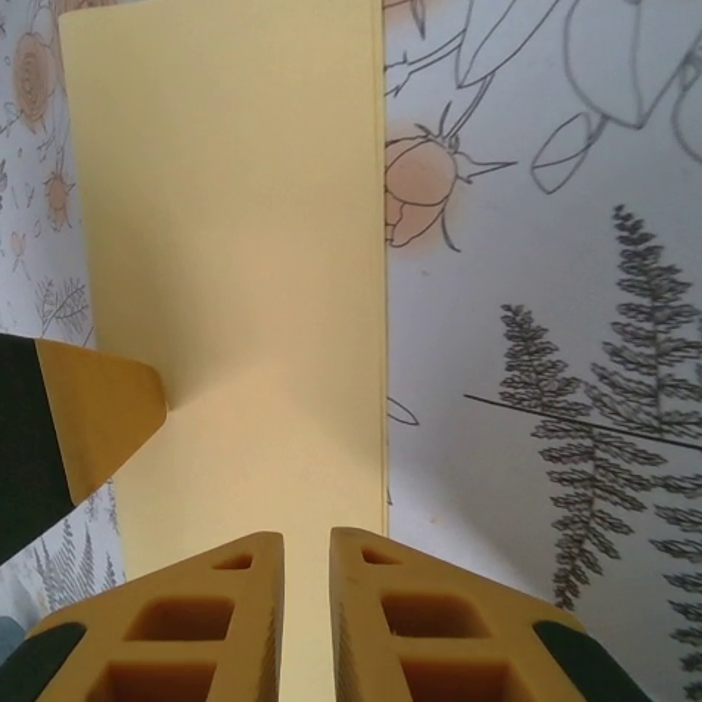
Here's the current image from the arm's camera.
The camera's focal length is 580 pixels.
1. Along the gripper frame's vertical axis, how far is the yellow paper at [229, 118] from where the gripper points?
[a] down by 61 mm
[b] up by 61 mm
[b]
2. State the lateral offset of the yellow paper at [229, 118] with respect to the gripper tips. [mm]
left by 16 mm
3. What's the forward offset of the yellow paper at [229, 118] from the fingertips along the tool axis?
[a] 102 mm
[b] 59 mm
[b]
